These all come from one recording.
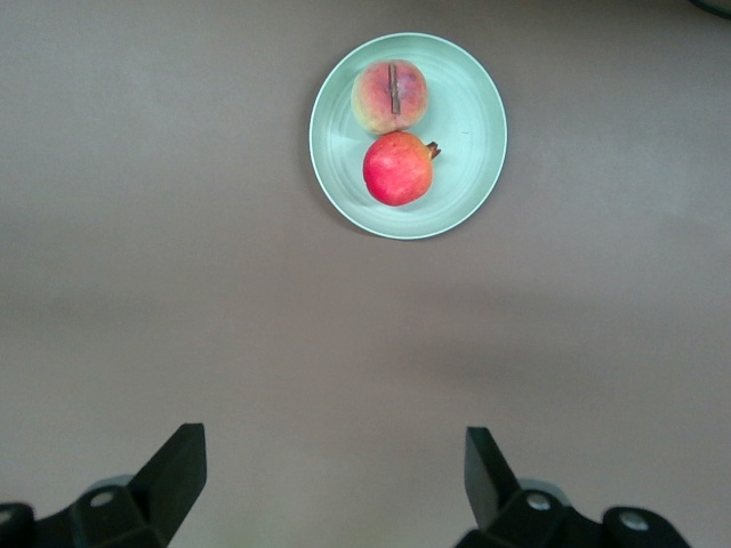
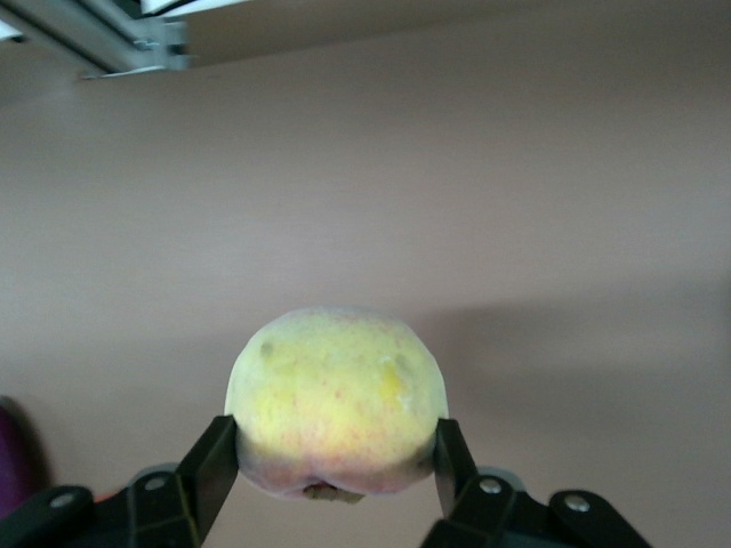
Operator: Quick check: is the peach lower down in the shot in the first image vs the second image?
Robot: no
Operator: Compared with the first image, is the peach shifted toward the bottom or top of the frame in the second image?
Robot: bottom
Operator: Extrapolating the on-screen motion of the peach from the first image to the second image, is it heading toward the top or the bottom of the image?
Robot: the bottom
